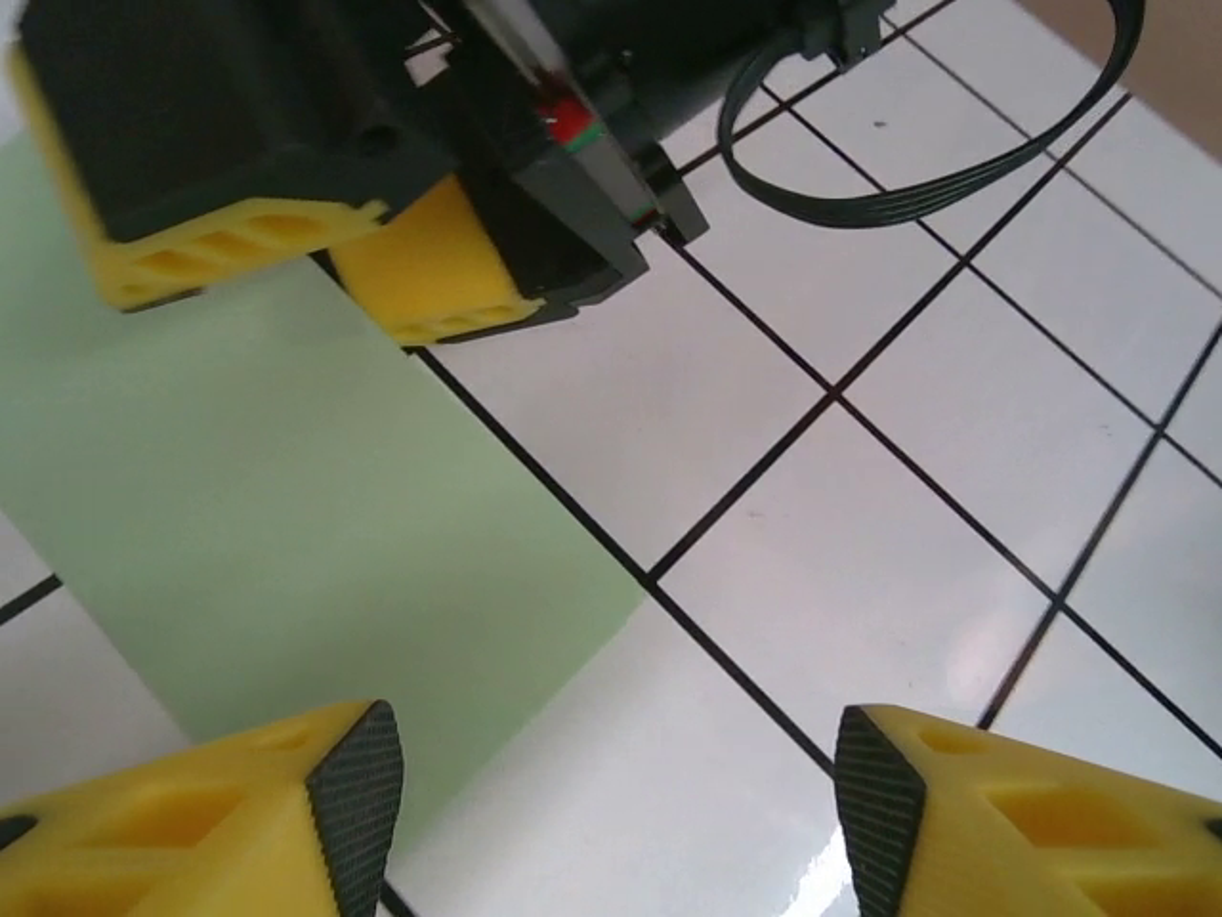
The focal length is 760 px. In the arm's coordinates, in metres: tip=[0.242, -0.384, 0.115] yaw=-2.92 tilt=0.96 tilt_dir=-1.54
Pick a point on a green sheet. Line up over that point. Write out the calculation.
Green sheet: pixel (287, 524)
Going straight down, the gripper lands at: (502, 792)
Offset right in the image ≈ -0.061 m
Offset up in the image ≈ 0.064 m
Image right, in the arm's axes = (cos(yaw), sin(yaw)) = (cos(-2.92), sin(-2.92)) = (-0.976, -0.220)
Image up, in the arm's axes = (-sin(yaw), cos(yaw)) = (0.220, -0.976)
Move = offset right × image right + offset up × image up = -0.061 × (-0.976, -0.220) + 0.064 × (0.220, -0.976) = (0.074, -0.049) m
New position = tip + move = (0.242, -0.384) + (0.074, -0.049) = (0.316, -0.433) m
Length of the move = √(0.074² + (-0.049)²) = 0.089 m
Already lined up (within 0.02 m)? 0.089 ≥ 0.02, so no
